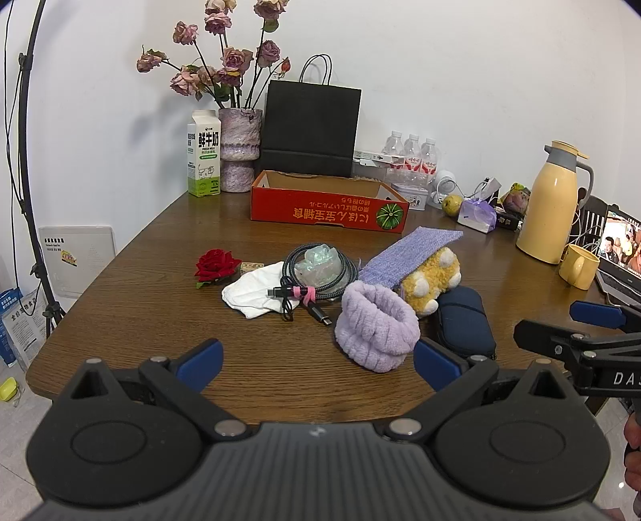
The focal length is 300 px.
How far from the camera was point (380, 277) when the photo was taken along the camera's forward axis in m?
0.359

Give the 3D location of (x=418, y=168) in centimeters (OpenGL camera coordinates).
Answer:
(32.1, 31.7, -89.7)

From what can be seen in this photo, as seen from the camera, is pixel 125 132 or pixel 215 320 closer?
pixel 215 320

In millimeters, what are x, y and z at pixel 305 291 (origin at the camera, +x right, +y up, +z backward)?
(-15, -28, -336)

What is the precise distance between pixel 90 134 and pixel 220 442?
3.775 feet

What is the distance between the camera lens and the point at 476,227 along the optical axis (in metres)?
0.766

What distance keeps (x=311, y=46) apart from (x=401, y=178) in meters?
0.515

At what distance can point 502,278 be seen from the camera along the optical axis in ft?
1.627

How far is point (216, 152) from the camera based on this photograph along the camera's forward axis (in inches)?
28.68

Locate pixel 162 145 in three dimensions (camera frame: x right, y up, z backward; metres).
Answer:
(-0.505, 0.391, -0.814)

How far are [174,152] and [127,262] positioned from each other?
588 mm

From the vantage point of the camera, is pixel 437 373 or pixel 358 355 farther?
pixel 358 355

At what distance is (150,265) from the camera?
39.4 cm

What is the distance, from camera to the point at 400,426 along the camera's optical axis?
0.198ft

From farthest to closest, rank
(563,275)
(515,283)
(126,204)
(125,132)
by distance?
1. (126,204)
2. (125,132)
3. (563,275)
4. (515,283)

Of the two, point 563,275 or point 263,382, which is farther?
point 563,275

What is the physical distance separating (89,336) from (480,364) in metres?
0.345

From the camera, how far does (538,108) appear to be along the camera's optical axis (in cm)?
84.9

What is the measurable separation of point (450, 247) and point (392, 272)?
320 millimetres

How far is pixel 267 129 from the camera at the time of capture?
74.4 centimetres

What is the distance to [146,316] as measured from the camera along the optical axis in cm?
29.5

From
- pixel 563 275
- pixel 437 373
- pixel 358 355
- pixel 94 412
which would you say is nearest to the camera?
pixel 94 412

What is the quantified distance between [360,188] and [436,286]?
528mm
